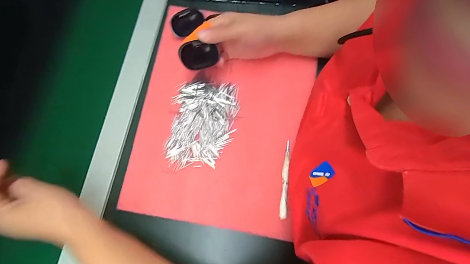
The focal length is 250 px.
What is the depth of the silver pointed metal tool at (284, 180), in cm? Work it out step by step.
Edge pixels: (286, 141), (283, 220)
Real size parallel to the image plane ≈ 11.3 cm
Size in pixels = √((286 - 283)² + (220 - 141)²) = 79 px
Depth = focal length × real size / size in pixels = 250 × 11.3 / 79 = 35.8 cm
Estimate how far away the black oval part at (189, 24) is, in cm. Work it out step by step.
Edge pixels: (173, 32), (198, 10)
Real size parallel to the image plane ≈ 5.6 cm
Size in pixels = √((198 - 173)² + (32 - 10)²) = 33 px
Depth = focal length × real size / size in pixels = 250 × 5.6 / 33 = 42.4 cm
